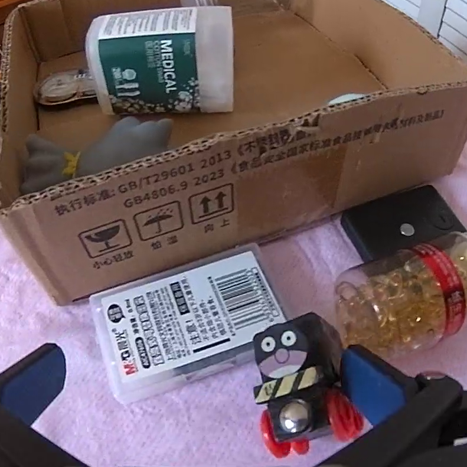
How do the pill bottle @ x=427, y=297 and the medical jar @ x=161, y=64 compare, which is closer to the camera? The pill bottle.
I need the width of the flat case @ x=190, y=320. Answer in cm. 5 centimetres.
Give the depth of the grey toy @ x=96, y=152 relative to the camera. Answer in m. 0.20 metres.
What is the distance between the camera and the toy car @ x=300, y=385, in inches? 5 inches.
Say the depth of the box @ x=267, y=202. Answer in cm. 20 centimetres.
